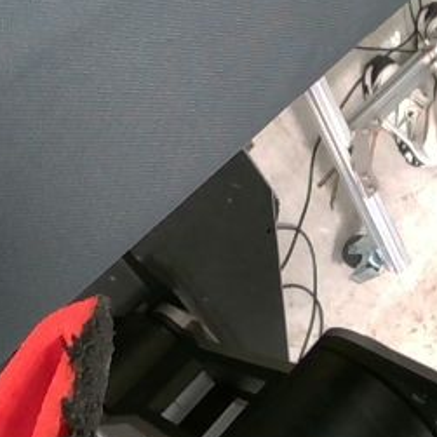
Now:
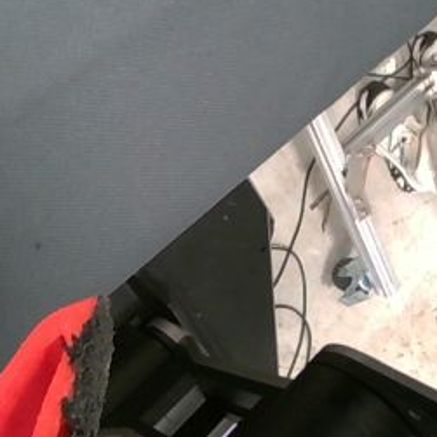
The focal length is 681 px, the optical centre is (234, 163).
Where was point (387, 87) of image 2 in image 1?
[392, 61]
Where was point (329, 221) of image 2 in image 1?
[338, 199]
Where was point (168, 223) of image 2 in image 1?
[133, 222]
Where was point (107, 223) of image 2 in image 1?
[66, 226]
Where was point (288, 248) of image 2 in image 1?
[296, 227]
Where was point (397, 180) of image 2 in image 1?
[405, 154]
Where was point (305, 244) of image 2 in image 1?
[314, 223]
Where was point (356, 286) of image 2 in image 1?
[366, 263]
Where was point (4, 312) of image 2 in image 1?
out of view
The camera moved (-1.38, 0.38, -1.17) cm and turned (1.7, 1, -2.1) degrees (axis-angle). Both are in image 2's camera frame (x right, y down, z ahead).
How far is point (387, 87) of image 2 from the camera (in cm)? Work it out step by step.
Same point in image 1: (392, 61)
Lens distortion: small
Without the rotation = (392, 61) rotated by (-1.7, -1, 2.1) degrees = (382, 88)
Disparity in x = 382 - 387 = -5 px, too small to triangulate
Depth: about 155.3 cm
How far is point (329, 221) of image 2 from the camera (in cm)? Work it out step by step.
Same point in image 1: (338, 199)
Lens distortion: small
Without the rotation = (338, 199) rotated by (-1.7, -1, 2.1) degrees = (324, 223)
Disparity in x = 324 - 329 = -5 px, too small to triangulate
Depth: about 150.9 cm
